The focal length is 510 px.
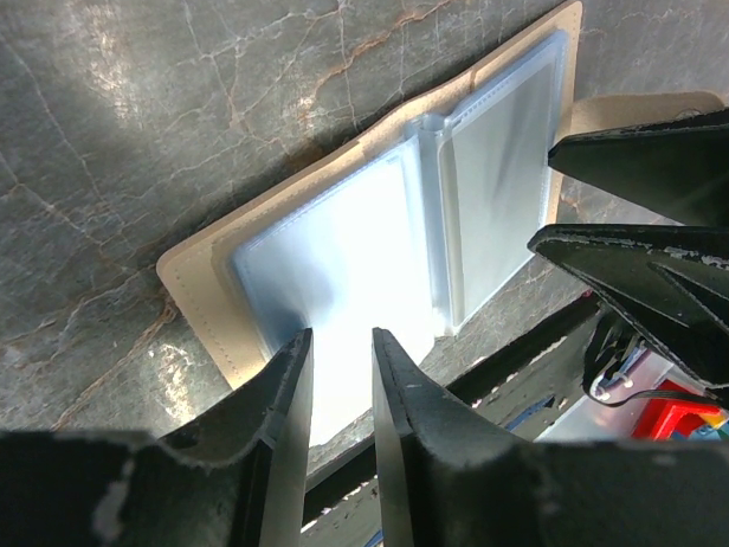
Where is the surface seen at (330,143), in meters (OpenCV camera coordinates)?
(-0.009, -0.033, 0.131)

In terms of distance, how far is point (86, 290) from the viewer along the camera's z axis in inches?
4.14

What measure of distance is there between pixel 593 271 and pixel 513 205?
0.038 meters

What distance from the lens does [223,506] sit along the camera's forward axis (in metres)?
0.047

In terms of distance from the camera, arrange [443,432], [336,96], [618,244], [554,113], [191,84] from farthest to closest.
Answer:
1. [554,113]
2. [618,244]
3. [336,96]
4. [191,84]
5. [443,432]

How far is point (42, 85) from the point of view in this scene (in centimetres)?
8.3

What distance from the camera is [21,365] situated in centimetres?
10.3

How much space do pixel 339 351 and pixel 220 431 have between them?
92mm

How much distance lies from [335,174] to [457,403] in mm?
67

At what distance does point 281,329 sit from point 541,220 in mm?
126

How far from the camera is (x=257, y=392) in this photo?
0.310 feet

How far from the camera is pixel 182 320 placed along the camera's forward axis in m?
0.126

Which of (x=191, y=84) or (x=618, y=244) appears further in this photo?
(x=618, y=244)

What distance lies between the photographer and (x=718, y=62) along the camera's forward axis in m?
0.291

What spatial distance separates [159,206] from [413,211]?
0.077 meters

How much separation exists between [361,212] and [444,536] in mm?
99

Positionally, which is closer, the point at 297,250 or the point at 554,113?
the point at 297,250

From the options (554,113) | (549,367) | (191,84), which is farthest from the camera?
(549,367)

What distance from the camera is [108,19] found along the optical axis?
85mm

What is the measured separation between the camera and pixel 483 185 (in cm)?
17.1

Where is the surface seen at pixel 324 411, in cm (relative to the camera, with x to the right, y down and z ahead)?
(-1.4, 4.9, 18.1)

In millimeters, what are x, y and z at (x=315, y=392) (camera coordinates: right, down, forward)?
(-17, 40, 171)

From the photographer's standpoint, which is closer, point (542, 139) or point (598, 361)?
point (542, 139)
